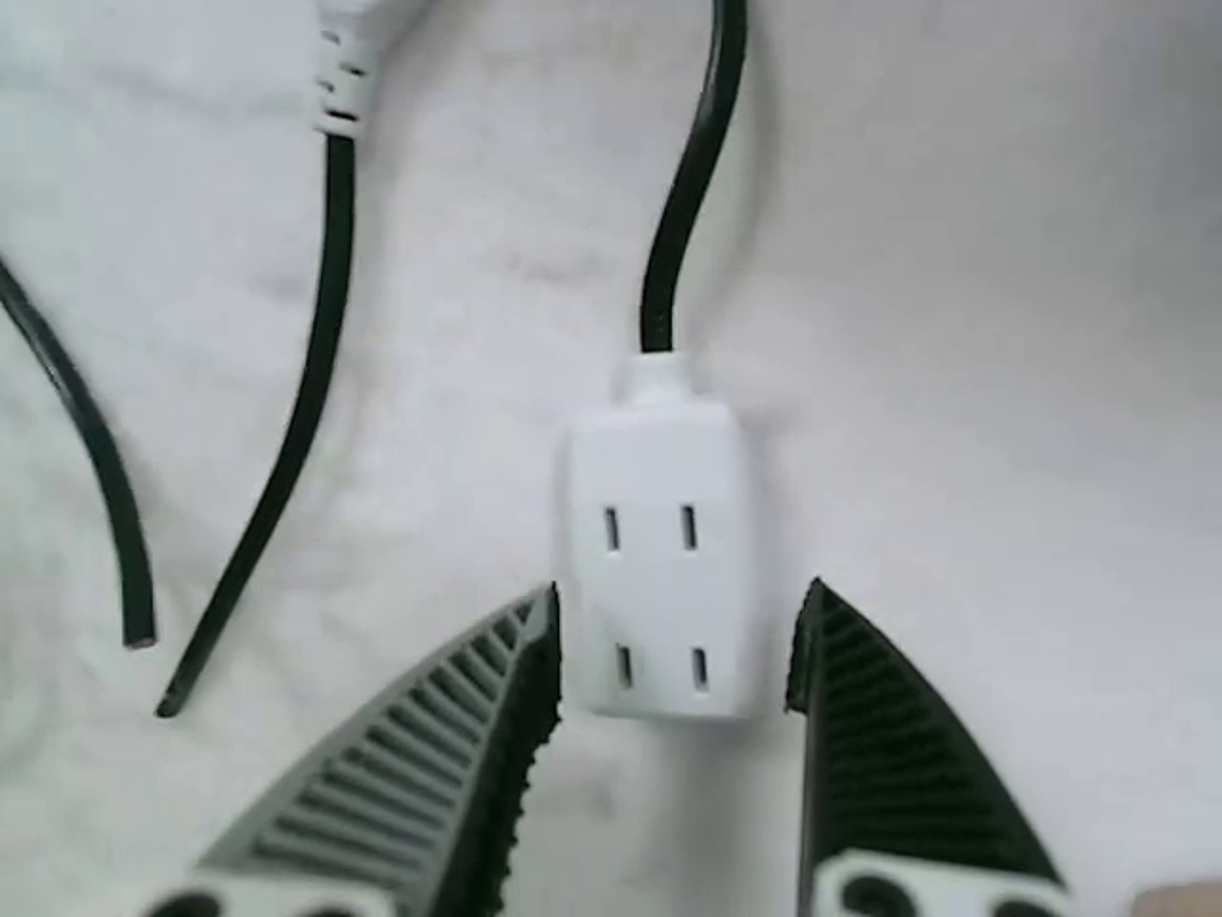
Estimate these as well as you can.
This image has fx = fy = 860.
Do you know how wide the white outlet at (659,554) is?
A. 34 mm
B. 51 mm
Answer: A
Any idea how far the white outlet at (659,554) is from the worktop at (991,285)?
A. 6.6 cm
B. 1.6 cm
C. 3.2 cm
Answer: A
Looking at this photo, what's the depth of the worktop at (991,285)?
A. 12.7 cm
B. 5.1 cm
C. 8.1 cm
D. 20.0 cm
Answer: A
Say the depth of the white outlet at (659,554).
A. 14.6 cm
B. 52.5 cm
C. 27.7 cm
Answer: A
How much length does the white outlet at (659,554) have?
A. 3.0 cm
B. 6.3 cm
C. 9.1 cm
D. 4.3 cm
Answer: B
